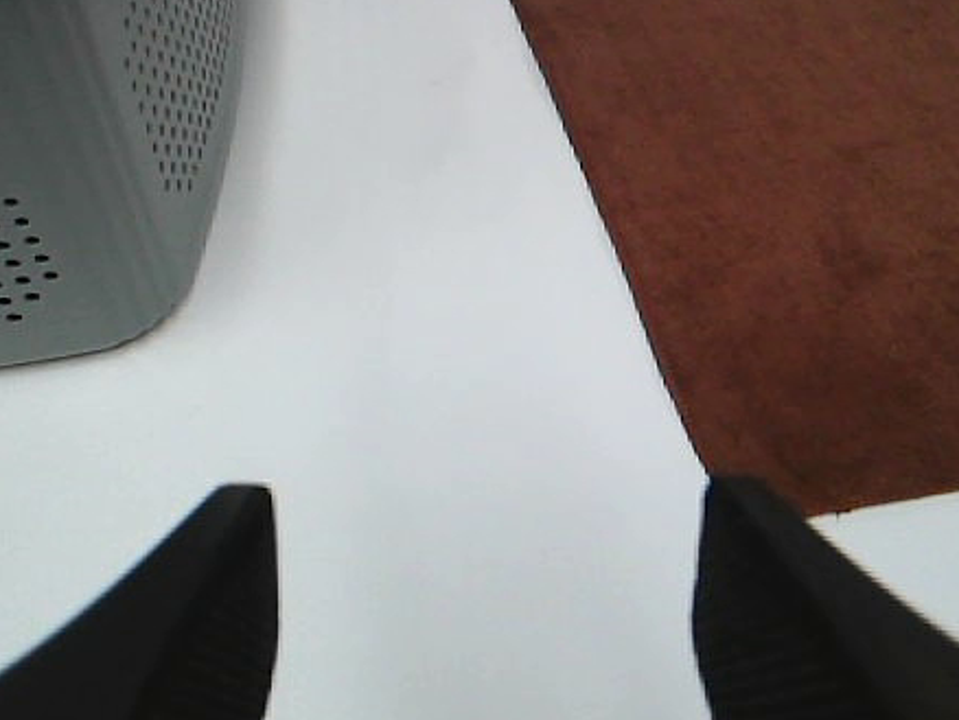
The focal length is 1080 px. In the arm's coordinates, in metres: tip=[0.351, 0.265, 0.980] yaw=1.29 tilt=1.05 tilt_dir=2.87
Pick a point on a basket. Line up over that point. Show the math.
Basket: at (7, 123)
Going straight down, the gripper lands: below the image
Gap right in the image ≈ -0.150 m
Gap up in the image ≈ 0.206 m
Image right, in the arm's axes = (cos(yaw), sin(yaw)) = (cos(1.29), sin(1.29)) = (0.277, 0.961)
Image up, in the arm's axes = (-sin(yaw), cos(yaw)) = (-0.961, 0.277)
Move = gap right × image right + gap up × image up = -0.150 × (0.277, 0.961) + 0.206 × (-0.961, 0.277) = (-0.240, -0.087) m
Goal = tip + move = (0.351, 0.265) + (-0.240, -0.087) = (0.111, 0.178) m
Distance to move = √((-0.240)² + (-0.087)²) = 0.255 m
Lined up to begin with (within 0.02 m)? 0.255 ≥ 0.02, so no
